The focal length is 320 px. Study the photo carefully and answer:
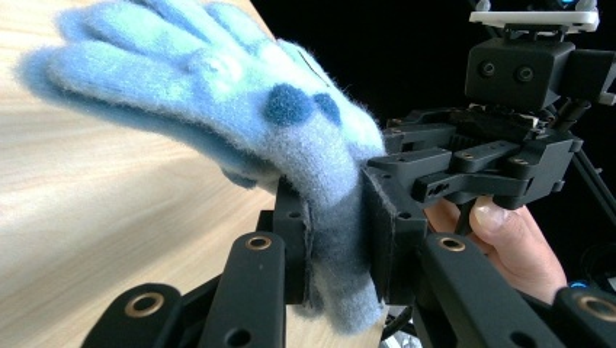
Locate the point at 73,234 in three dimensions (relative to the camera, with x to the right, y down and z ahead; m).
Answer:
(-0.126, 0.032, 0.168)

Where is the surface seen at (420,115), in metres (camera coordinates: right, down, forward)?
(0.068, -0.036, 0.191)

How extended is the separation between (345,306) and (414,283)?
2.3 cm

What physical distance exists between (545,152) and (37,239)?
24.6 cm

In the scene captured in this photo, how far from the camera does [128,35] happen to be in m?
0.076

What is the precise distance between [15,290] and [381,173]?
16.8 centimetres

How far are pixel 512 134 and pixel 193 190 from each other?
211 millimetres

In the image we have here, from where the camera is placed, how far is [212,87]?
7.6cm

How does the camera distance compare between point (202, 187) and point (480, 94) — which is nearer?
point (480, 94)

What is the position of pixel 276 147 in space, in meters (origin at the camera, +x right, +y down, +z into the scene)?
(-0.008, -0.007, 0.082)

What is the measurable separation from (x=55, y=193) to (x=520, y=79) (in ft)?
0.844

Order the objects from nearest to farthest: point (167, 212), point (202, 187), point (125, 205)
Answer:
point (125, 205), point (167, 212), point (202, 187)

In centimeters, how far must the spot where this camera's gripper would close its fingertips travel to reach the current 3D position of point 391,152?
5.4

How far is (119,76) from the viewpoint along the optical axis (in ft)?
0.235

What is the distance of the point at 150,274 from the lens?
0.188 meters

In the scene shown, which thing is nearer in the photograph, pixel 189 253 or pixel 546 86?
pixel 546 86

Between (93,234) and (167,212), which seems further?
(167,212)

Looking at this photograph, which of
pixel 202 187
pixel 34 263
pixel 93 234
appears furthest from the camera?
pixel 202 187

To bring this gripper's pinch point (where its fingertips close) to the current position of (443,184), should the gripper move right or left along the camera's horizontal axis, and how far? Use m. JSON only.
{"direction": "right", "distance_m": 0.039}

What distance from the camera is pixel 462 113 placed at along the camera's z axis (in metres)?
0.187

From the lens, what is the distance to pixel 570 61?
157 mm

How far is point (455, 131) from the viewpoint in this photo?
17.5cm

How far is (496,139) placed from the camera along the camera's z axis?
6.36 inches

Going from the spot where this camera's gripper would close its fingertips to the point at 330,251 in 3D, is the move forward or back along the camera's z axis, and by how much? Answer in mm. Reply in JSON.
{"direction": "back", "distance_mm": 32}

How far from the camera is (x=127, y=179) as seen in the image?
206 mm

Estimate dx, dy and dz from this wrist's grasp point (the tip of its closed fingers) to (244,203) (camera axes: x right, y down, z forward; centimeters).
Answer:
(-6.5, 1.8, 16.3)

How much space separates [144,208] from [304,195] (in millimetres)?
163
